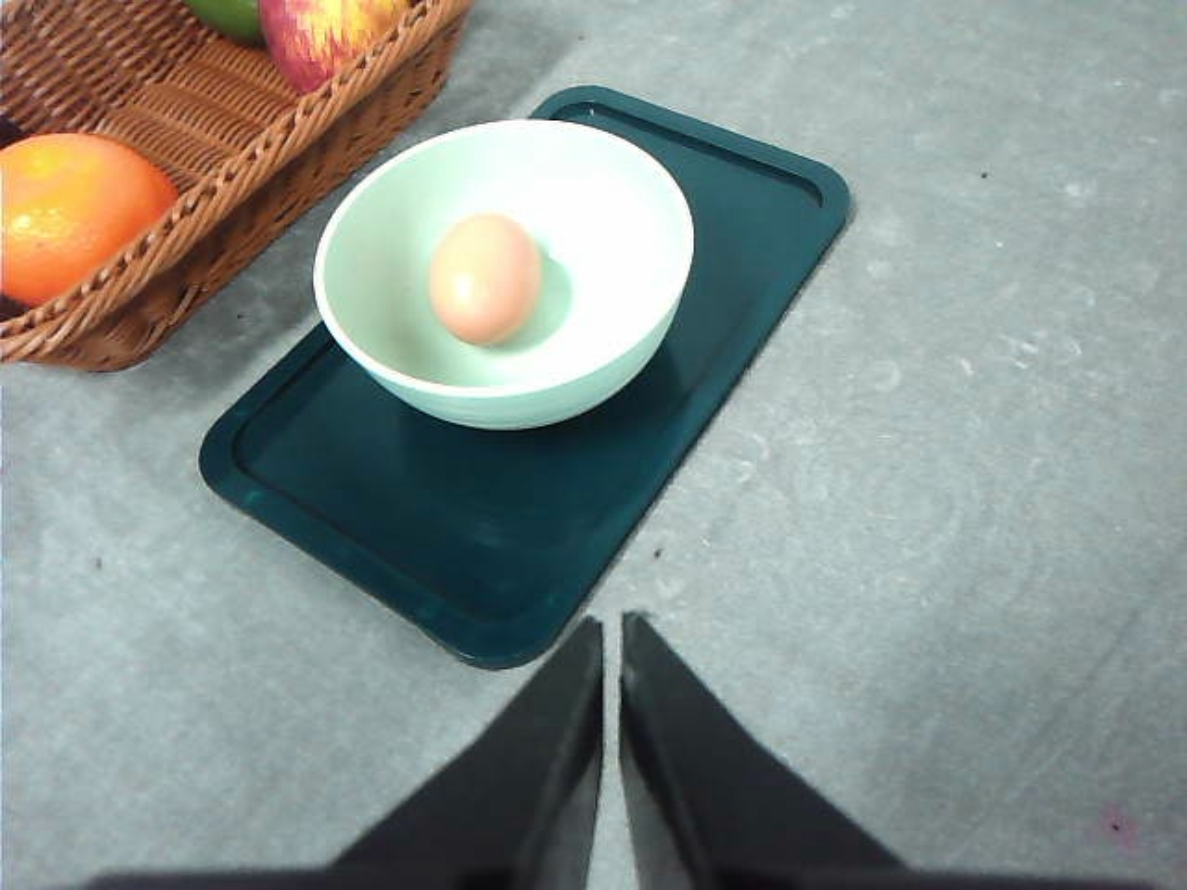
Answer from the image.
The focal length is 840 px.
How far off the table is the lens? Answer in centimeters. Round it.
28 centimetres
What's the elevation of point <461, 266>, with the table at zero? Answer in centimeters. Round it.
4 centimetres
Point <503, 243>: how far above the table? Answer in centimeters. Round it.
4 centimetres
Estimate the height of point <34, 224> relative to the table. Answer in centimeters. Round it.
7 centimetres
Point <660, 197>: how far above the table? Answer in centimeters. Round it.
6 centimetres
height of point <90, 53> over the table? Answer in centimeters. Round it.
3 centimetres
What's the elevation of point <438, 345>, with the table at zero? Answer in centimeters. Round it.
2 centimetres
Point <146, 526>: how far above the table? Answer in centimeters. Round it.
0 centimetres
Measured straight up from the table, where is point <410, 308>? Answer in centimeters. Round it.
3 centimetres
